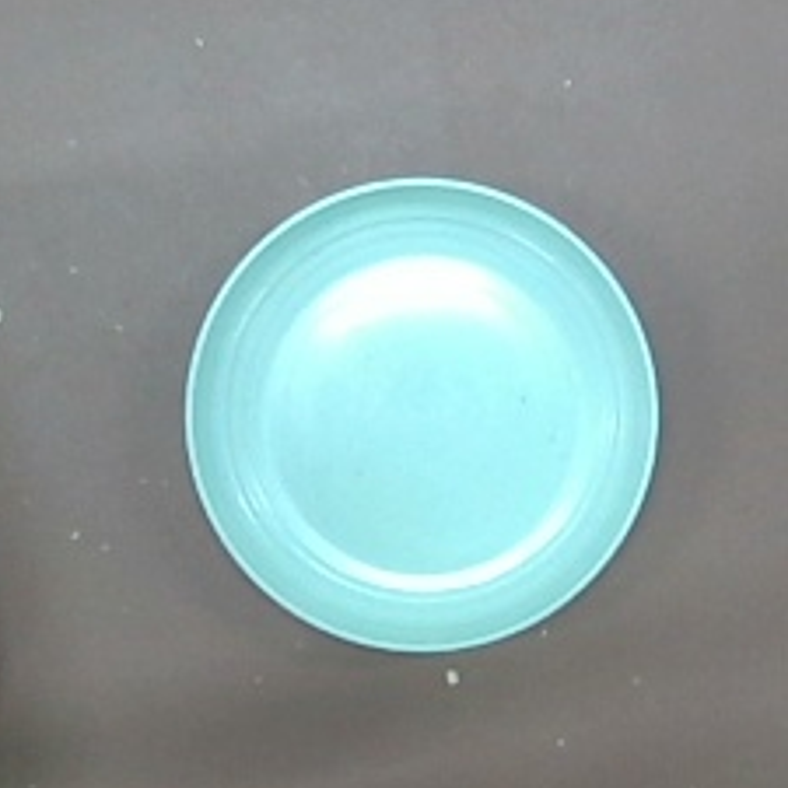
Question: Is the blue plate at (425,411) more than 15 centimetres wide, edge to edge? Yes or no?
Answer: Yes

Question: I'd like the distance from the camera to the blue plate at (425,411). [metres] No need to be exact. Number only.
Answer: 0.59

